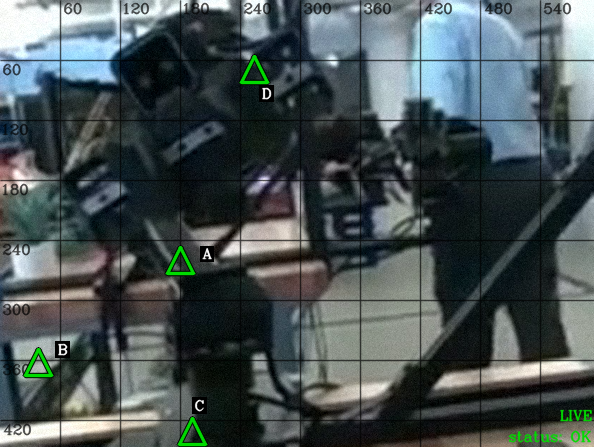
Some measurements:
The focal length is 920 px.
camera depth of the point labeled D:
622 millimeters
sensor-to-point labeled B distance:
2222 millimeters
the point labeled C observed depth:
784 millimeters
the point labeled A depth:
728 millimeters
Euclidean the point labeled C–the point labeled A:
161 millimeters
